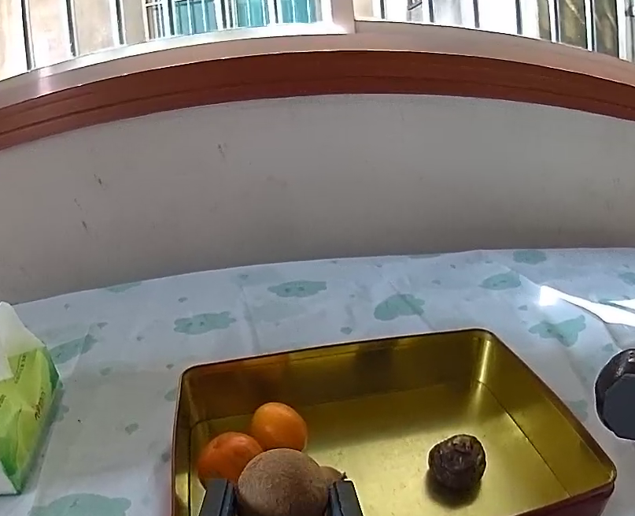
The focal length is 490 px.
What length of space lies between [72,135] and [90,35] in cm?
30.5

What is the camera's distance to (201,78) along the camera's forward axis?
2.150 feet

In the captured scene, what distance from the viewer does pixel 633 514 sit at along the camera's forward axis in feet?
0.747

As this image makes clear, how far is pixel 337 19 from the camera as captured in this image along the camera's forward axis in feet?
2.449

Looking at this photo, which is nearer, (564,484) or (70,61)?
(564,484)

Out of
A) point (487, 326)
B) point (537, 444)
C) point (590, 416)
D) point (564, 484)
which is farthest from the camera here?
point (487, 326)

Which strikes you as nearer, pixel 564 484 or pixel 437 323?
pixel 564 484

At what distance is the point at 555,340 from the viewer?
43.1 cm

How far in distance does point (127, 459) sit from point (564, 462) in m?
0.297

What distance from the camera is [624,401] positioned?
0.118 meters

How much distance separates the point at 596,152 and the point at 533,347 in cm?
52.1

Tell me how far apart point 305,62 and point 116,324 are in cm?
44.1

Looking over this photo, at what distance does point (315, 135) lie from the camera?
0.710 m

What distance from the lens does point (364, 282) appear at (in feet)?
1.887

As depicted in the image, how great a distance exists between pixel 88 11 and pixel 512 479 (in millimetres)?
1004

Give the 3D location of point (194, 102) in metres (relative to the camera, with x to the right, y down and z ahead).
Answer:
(-0.170, -0.233, 0.665)

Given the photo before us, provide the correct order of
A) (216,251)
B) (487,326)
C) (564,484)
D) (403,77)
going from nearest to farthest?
(564,484) → (487,326) → (403,77) → (216,251)

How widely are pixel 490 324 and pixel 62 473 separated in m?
0.414

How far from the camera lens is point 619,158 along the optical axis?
0.759 metres

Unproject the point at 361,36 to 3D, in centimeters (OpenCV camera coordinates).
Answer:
(7.7, -37.4, 75.0)

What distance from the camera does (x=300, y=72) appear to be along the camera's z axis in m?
0.668

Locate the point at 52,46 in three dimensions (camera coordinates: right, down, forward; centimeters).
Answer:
(-50.6, -45.6, 80.6)
